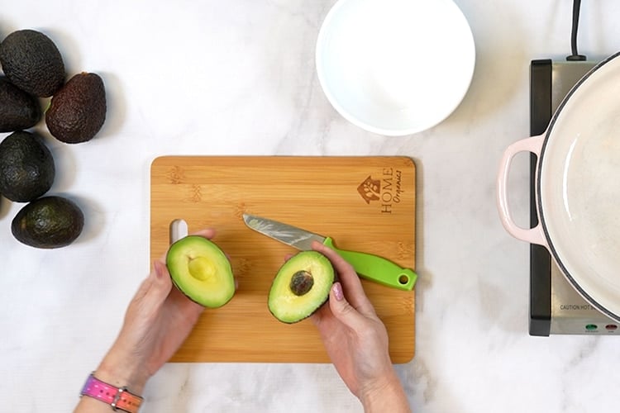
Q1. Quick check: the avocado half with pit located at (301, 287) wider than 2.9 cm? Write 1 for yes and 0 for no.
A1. 1

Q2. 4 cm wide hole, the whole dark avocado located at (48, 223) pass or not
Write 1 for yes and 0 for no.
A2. 0

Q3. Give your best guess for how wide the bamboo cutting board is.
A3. 32 cm

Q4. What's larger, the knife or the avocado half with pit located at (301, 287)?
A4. the knife

